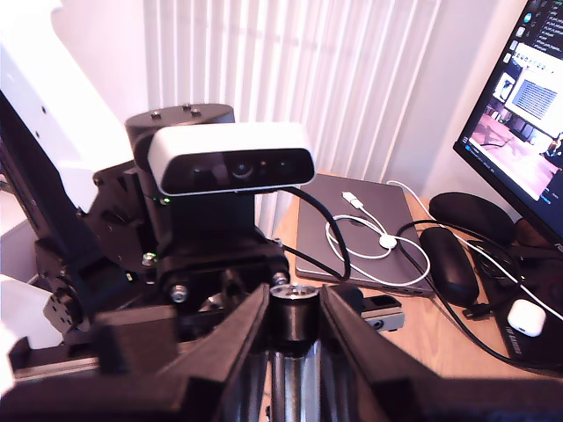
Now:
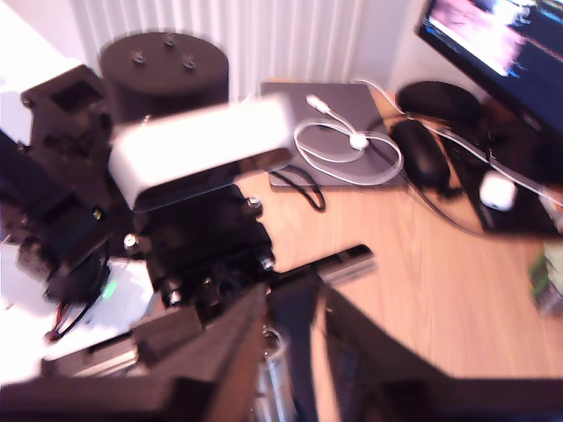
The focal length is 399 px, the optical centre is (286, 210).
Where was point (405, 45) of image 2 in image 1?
[442, 157]
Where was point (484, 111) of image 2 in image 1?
[517, 231]
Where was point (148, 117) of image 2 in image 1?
moved
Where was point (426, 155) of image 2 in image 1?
[454, 264]
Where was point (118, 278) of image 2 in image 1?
hidden
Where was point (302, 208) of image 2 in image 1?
hidden
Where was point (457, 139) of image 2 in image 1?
[488, 254]
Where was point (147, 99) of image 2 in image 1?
moved
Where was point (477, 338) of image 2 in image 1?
out of view
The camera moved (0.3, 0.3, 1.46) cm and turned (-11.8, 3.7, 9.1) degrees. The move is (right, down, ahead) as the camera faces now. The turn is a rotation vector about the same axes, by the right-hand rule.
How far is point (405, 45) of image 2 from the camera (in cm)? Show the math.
Same point in image 1: (442, 157)
Lens distortion: small
With the camera's turn undone = (442, 157) rotated by (11.8, -3.7, -9.1) degrees = (404, 49)
Disparity in y = 49 - 45 = 4 px, too small to triangulate
Depth ≈ 88.5 cm
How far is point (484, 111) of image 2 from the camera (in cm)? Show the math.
Same point in image 1: (517, 231)
Lens distortion: small
With the camera's turn undone = (517, 231) rotated by (11.8, -3.7, -9.1) degrees = (482, 115)
Disparity in y = 115 - 111 = 4 px, too small to triangulate
Depth ≈ 79.3 cm
